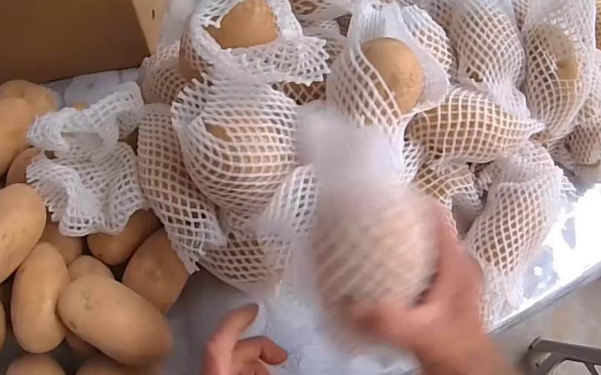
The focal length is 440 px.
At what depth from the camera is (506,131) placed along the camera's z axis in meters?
0.376

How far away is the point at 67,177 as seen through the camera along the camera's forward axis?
1.116ft

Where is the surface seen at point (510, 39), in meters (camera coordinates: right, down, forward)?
(0.204, -0.156, 0.387)

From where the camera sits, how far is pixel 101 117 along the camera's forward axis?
333 mm

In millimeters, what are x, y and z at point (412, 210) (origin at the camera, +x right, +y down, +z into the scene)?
(58, 11, 221)

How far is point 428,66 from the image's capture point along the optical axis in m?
0.359

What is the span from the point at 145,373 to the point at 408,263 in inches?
10.21

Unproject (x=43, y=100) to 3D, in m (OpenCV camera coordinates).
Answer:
(-0.313, -0.115, 0.459)

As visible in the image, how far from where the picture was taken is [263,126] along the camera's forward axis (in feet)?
1.143

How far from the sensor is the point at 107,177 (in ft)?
1.266

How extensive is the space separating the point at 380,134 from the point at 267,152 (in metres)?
0.089

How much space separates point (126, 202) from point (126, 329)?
0.113 metres

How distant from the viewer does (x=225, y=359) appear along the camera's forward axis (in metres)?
0.254

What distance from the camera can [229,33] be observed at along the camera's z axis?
0.373 meters

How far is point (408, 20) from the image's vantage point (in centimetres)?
38.7
